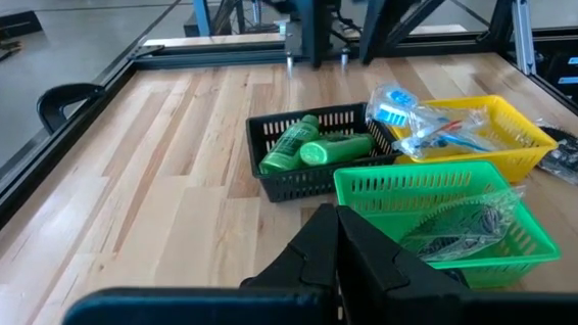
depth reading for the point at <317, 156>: 33.3 cm
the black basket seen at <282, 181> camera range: 33.7 cm
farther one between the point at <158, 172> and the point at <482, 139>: The point at <158, 172>
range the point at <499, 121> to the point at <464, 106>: 4.9 cm
